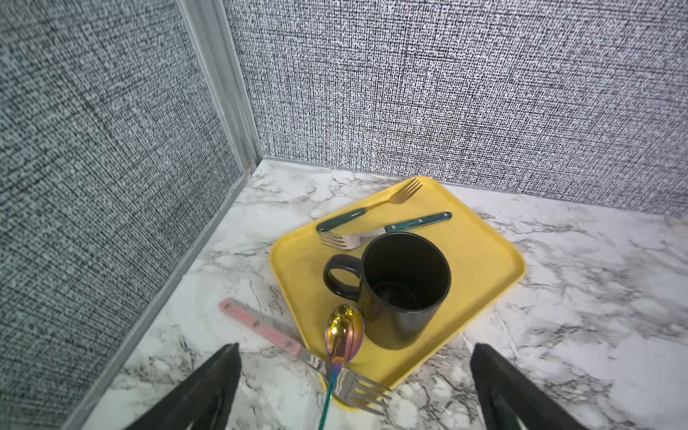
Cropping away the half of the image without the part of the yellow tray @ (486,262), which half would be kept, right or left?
Right
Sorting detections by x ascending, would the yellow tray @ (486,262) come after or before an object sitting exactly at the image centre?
After
